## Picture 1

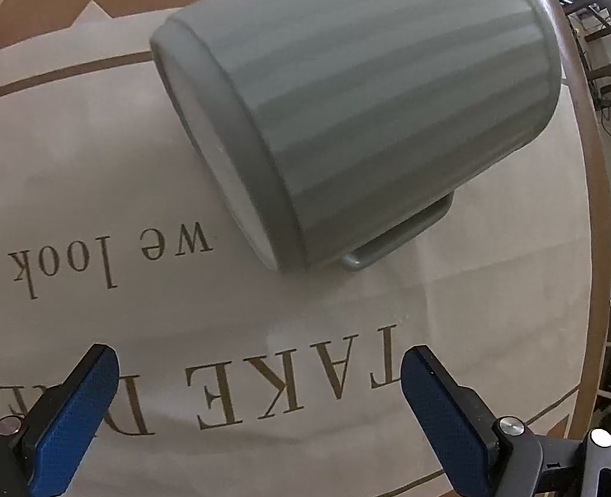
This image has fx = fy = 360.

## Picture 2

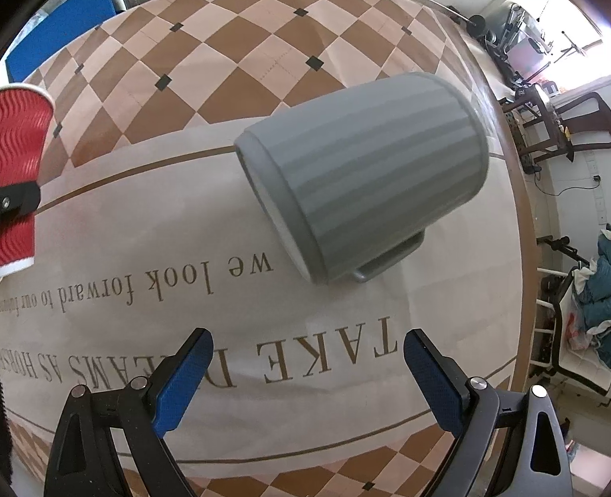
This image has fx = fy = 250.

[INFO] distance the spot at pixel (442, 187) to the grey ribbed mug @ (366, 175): 37 millimetres
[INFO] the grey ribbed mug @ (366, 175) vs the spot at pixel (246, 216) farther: The spot at pixel (246, 216)
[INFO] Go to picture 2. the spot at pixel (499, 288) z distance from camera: 181 millimetres
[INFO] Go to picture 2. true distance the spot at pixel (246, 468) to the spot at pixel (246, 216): 199 millimetres
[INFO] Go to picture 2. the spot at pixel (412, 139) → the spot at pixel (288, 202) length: 51 millimetres
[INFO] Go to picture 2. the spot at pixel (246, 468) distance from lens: 136 millimetres
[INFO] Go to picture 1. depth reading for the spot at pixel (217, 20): 57 millimetres
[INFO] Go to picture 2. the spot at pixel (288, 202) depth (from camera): 72 millimetres
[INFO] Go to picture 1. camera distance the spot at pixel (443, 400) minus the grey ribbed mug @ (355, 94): 27 millimetres
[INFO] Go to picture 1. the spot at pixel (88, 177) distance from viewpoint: 117 millimetres
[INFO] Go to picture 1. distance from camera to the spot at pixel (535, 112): 85 millimetres
